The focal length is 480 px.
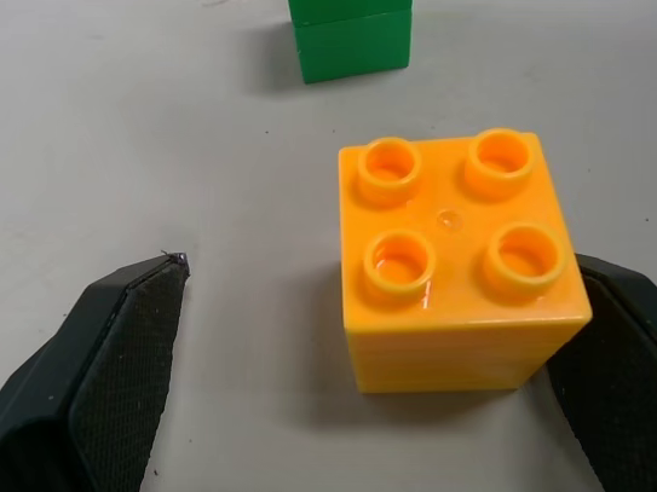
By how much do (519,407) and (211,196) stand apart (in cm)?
8.2

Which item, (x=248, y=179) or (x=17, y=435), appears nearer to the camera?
(x=17, y=435)

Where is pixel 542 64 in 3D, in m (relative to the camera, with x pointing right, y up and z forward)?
(0.059, 0.051, 0.133)

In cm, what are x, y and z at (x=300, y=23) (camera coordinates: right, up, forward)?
(-0.7, 5.6, 11.9)

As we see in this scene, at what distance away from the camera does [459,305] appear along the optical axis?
0.07m

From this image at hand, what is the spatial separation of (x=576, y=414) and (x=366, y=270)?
45 millimetres

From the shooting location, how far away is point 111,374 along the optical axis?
6.4 cm

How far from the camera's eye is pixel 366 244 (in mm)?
75

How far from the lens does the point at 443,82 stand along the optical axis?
0.13 meters

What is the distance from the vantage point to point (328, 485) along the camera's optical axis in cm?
8.4

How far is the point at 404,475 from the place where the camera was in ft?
0.27

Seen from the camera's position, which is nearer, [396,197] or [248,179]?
[396,197]

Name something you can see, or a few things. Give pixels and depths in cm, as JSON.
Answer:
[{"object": "yellow-orange cube", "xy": [456, 259], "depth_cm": 7.2}]

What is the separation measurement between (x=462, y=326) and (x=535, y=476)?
37mm

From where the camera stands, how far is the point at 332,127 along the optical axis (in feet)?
0.42

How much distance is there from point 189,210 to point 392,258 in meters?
0.06

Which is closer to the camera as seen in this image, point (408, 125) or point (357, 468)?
point (357, 468)

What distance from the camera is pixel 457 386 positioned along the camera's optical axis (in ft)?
0.29
